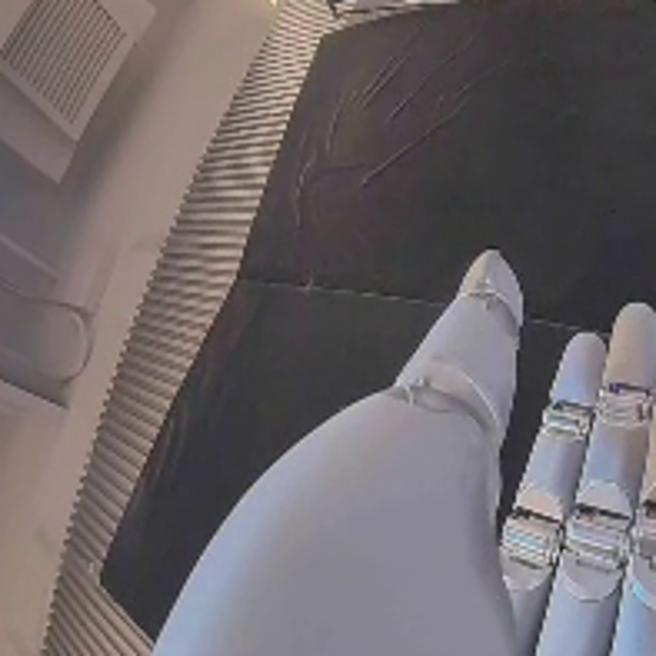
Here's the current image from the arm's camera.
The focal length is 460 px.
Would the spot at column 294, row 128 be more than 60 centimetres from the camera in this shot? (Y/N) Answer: Y
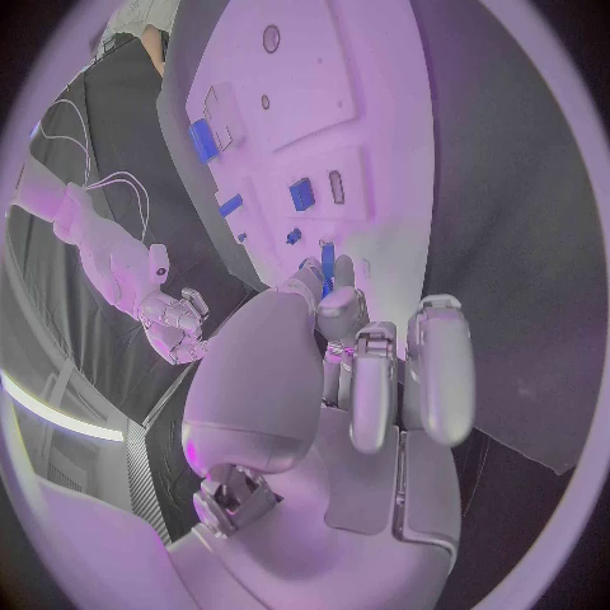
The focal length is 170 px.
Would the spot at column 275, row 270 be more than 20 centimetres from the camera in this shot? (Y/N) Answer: Y
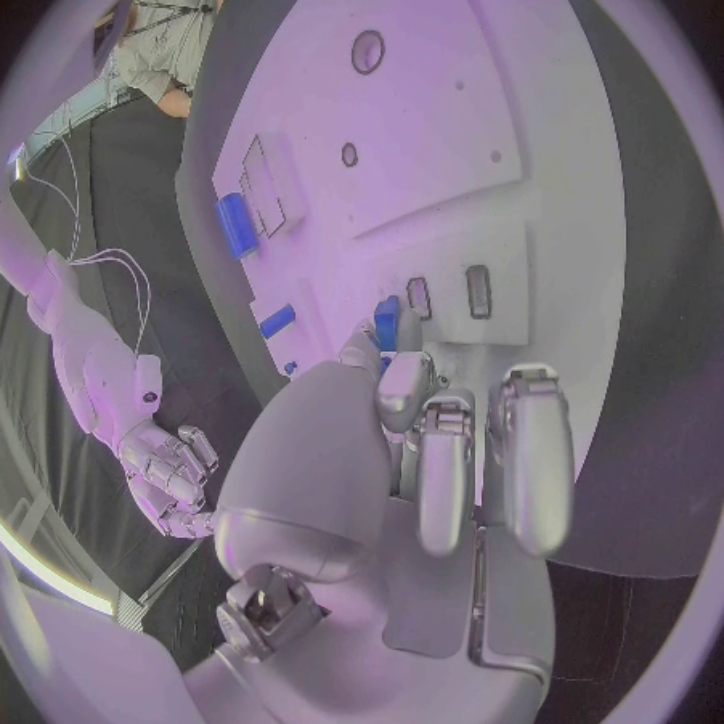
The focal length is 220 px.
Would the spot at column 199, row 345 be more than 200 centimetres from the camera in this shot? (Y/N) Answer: N
